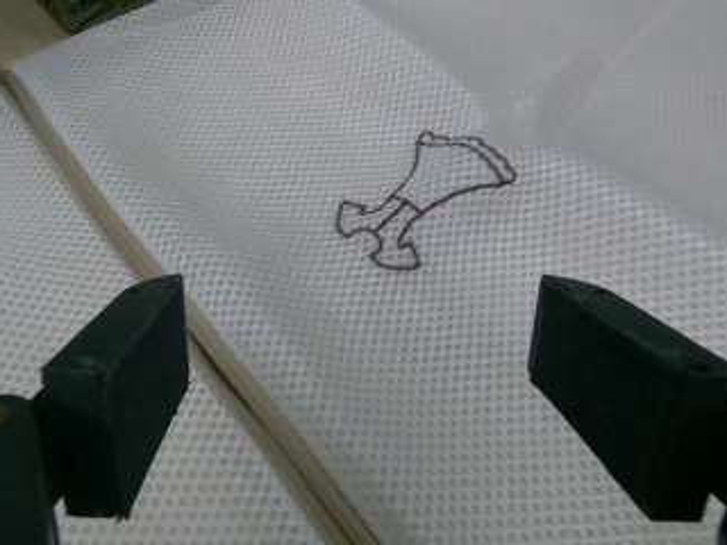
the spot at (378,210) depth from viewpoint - 215 millimeters.
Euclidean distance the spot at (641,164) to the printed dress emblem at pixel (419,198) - 106 millimeters.
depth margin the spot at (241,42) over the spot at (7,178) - 52 millimeters.
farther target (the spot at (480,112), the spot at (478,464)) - The spot at (480,112).
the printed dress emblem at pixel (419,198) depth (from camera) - 217 millimeters.
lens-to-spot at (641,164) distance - 237 millimeters.
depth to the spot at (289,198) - 217 millimeters.
